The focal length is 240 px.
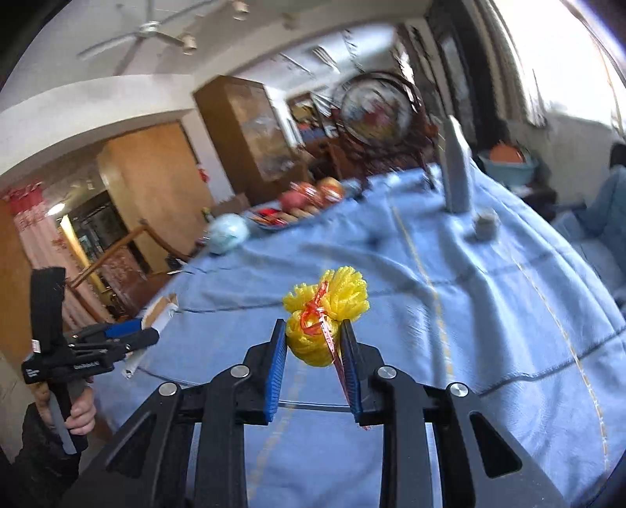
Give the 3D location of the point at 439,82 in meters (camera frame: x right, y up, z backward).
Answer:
(1.157, 1.699, -1.507)

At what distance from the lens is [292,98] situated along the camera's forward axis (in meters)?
4.358

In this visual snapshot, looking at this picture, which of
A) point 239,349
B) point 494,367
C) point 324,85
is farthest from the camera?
point 324,85

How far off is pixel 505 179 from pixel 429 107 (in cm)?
179.9

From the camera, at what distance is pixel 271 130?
284.6cm

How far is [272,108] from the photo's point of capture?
9.626 ft

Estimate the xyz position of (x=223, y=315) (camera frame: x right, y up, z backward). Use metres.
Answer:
(-0.157, -0.085, -0.392)

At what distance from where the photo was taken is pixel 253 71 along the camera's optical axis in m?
2.459

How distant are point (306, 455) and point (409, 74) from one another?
4.025 m

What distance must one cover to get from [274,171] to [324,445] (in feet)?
9.634

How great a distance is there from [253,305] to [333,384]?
0.690ft

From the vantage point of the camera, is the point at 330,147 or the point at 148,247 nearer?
the point at 330,147

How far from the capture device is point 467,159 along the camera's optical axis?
0.353 meters

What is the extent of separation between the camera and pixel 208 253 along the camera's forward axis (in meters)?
0.686

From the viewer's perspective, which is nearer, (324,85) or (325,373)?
(325,373)

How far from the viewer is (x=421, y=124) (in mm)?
503

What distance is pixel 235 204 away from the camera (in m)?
2.391

